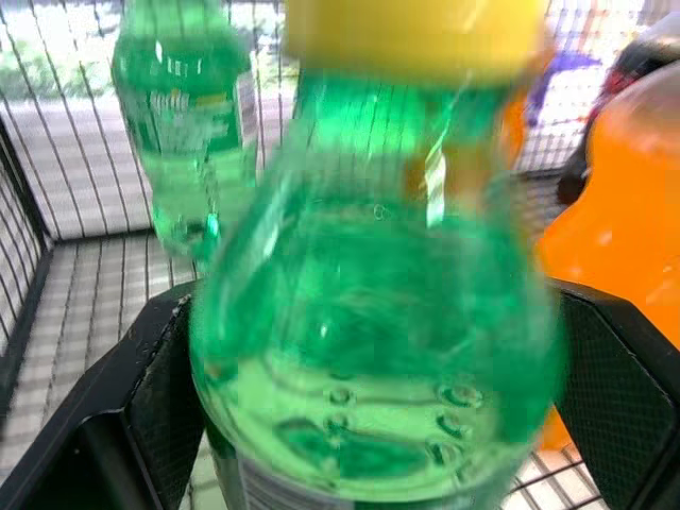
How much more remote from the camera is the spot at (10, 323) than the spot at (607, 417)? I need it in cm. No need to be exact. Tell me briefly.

Estimated 15 centimeters.

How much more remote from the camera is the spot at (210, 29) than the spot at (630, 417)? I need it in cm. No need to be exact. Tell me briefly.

Estimated 13 centimeters.

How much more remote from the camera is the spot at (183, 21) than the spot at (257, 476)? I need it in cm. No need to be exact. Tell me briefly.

Estimated 13 centimeters.

